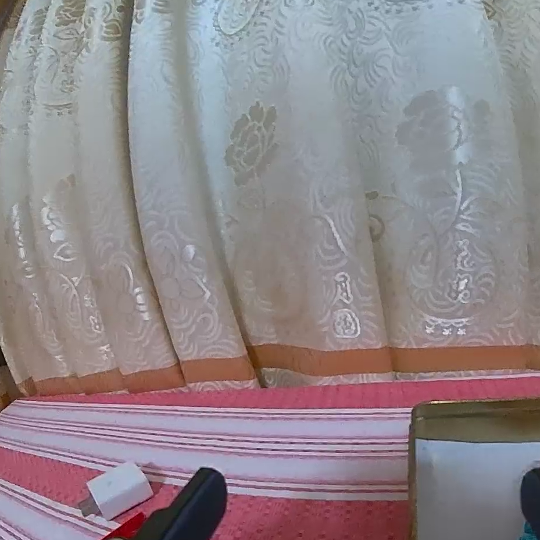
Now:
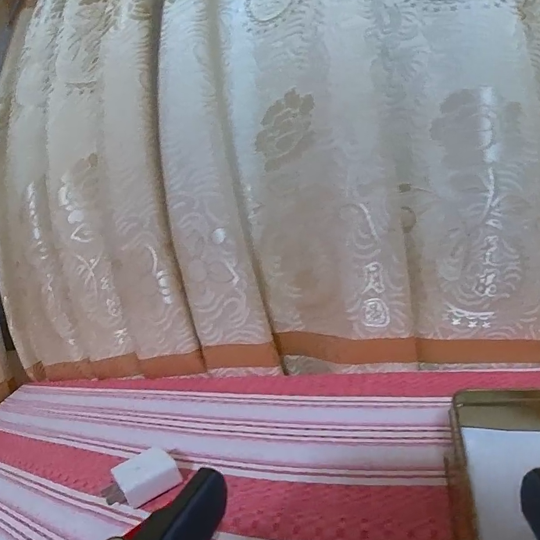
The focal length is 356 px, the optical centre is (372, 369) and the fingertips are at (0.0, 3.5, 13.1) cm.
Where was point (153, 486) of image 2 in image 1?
[126, 499]
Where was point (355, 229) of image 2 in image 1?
[321, 241]
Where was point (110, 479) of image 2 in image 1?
[88, 491]
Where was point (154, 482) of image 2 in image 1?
[128, 495]
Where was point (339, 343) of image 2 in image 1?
[312, 355]
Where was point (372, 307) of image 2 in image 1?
[342, 318]
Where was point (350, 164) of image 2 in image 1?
[313, 176]
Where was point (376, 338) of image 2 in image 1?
[348, 349]
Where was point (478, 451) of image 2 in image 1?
[444, 466]
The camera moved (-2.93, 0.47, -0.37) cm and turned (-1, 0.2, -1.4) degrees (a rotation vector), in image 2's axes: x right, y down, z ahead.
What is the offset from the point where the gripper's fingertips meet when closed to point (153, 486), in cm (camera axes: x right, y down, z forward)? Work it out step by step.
Same point in image 1: (126, 499)
Lens distortion: too large to triangulate
Estimated depth: about 20.6 cm
Right of the camera: about -15.4 cm
Down from the camera: about 8.2 cm
Offset = (right, down, depth) - fingertips = (-15.4, 8.2, 20.6) - (0.0, 3.5, 13.1) = (-15.4, 4.7, 7.5) cm
Would closing now pinch that exact spot? no
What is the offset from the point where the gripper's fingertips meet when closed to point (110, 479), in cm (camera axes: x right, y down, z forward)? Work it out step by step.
Same point in image 1: (88, 491)
Lens distortion: too large to triangulate
Estimated depth: about 22.3 cm
Right of the camera: about -21.4 cm
Down from the camera: about 9.0 cm
Offset = (right, down, depth) - fingertips = (-21.4, 9.0, 22.3) - (0.0, 3.5, 13.1) = (-21.4, 5.5, 9.2) cm
Would closing now pinch that exact spot? no
